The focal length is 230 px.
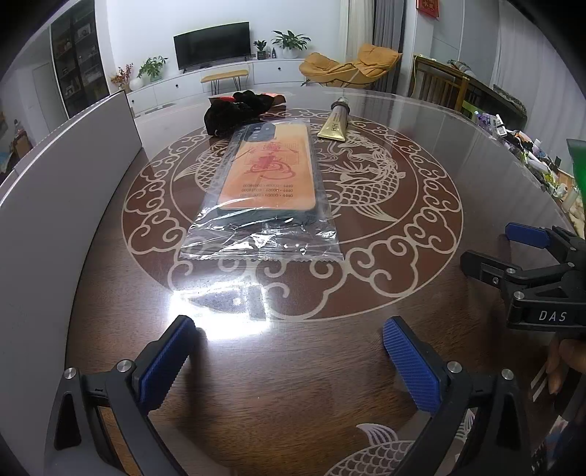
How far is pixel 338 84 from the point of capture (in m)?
1.493

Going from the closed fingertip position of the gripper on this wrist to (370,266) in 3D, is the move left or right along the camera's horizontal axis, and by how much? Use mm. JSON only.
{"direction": "right", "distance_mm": 54}

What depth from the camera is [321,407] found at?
8.8 cm

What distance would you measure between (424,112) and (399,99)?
0.272 feet

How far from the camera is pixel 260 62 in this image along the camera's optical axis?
1.847 metres

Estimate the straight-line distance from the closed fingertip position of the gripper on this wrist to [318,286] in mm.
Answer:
23

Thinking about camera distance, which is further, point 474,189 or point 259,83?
point 259,83

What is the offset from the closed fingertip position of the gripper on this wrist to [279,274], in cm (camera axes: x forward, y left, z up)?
(0.4, 0.4, 2.1)

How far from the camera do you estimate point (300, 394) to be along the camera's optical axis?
92 millimetres

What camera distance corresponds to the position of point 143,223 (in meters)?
0.165

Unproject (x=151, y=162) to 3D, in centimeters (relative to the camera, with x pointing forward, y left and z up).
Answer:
(23.3, 17.2, 11.3)

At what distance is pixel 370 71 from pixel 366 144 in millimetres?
1978

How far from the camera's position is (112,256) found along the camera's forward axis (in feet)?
0.473

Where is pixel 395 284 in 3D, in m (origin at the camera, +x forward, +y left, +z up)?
(0.131, -0.068, -0.021)

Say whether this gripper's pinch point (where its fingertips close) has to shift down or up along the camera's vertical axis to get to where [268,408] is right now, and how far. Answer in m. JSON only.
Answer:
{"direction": "down", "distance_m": 0.040}

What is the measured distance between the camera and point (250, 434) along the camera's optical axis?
3.13 inches

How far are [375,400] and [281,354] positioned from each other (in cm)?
5.4

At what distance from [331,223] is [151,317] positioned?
13.6 centimetres

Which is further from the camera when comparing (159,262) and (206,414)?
(159,262)

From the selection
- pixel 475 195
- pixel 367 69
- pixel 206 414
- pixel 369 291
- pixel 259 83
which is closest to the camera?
pixel 206 414

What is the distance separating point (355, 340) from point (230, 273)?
0.271ft

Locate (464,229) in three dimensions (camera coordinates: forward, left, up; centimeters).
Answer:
(15.8, -16.1, 2.0)

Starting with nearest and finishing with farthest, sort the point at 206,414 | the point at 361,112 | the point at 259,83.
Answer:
the point at 206,414 < the point at 361,112 < the point at 259,83

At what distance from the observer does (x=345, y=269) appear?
13.9 cm

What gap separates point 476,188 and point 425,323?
0.221 metres

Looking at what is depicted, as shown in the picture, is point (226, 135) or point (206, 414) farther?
point (226, 135)

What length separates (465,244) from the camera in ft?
0.485
